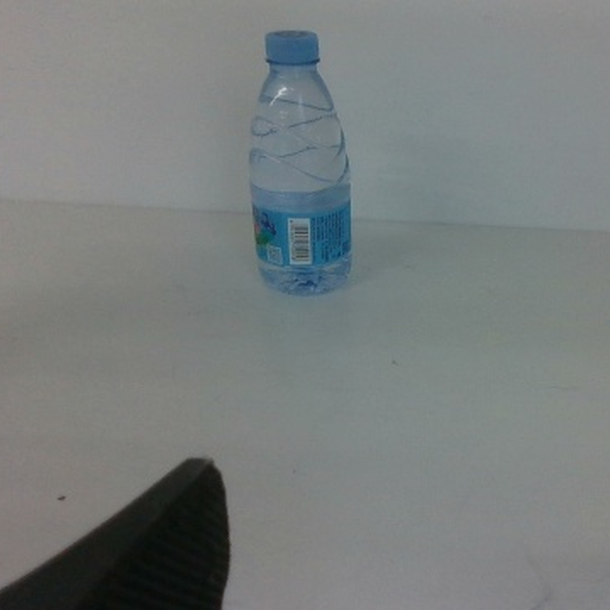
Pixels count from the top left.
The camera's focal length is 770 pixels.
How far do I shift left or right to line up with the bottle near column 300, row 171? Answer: left: 8.0 cm
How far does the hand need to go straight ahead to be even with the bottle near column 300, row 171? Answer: 38.3 cm
